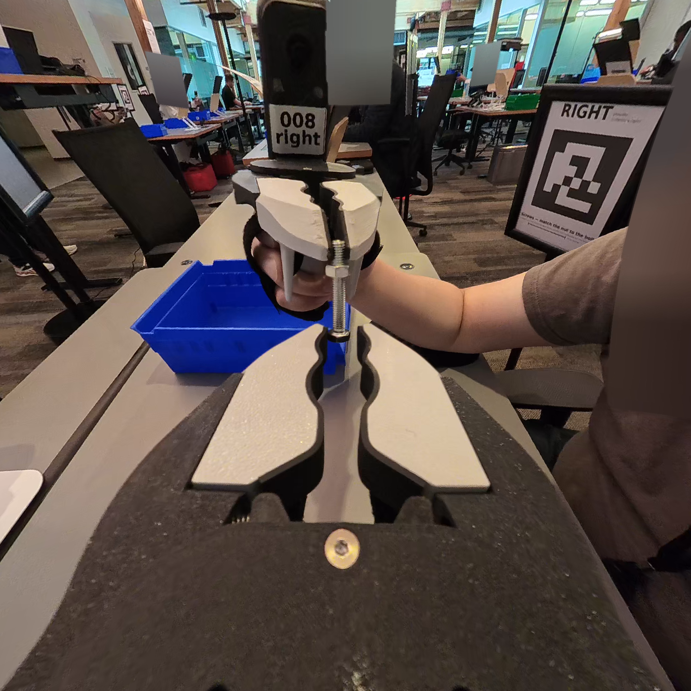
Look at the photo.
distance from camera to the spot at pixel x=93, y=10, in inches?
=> 190.2 inches
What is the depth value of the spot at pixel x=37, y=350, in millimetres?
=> 1667 millimetres
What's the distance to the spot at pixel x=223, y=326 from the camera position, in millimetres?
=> 563 millimetres
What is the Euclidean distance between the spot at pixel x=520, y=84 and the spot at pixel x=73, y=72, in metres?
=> 5.896 metres
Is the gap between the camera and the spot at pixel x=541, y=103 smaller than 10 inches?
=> no
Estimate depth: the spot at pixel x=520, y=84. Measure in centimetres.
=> 468.2 centimetres
